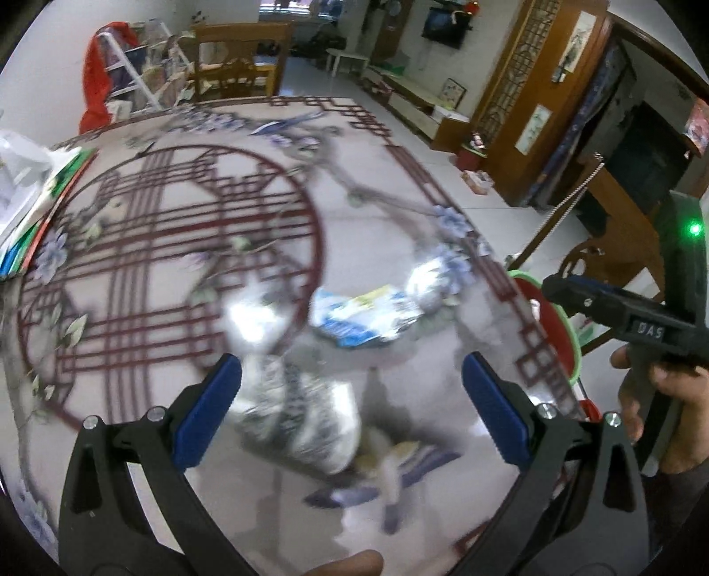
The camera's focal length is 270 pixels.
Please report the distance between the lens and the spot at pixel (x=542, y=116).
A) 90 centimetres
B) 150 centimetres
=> B) 150 centimetres
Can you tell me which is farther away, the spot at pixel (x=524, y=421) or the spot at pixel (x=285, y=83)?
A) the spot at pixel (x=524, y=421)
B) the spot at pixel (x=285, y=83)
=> B) the spot at pixel (x=285, y=83)
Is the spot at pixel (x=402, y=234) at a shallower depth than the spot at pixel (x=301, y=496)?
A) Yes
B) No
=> B) No
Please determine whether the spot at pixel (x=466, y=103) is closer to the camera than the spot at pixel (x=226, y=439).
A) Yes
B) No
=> B) No
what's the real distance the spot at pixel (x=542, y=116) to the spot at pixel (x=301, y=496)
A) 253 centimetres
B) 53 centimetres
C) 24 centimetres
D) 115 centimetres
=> A) 253 centimetres
